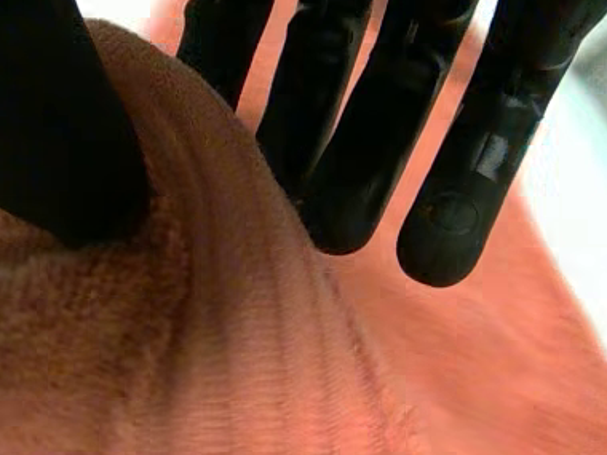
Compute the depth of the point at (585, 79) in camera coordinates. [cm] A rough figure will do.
87cm

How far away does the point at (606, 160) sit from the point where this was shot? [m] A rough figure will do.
0.67m

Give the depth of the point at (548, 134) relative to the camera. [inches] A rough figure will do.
22in

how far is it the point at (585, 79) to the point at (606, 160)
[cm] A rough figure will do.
25cm

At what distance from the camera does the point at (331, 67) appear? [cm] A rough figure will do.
15cm

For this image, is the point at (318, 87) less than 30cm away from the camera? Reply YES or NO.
YES

